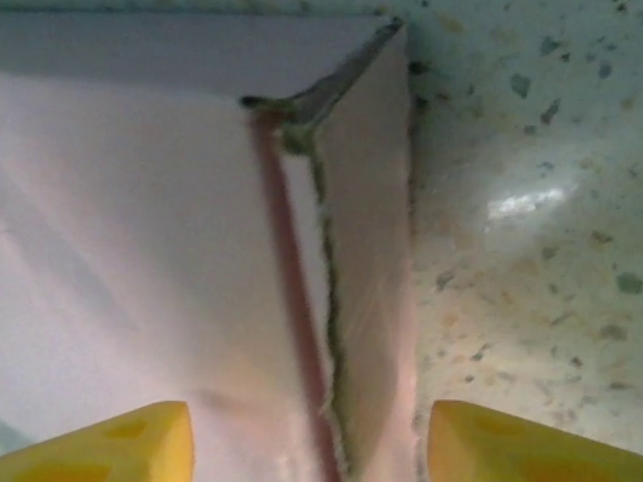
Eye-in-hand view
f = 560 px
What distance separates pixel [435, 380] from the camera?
11.6 cm
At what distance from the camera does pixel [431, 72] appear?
7.8 cm
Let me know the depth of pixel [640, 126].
7.0 cm
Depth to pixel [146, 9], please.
9.6 cm
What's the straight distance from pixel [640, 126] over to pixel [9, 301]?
12.3 cm
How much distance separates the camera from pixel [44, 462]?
7.1 cm
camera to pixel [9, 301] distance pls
12.1 cm
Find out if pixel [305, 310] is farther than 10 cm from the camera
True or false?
false
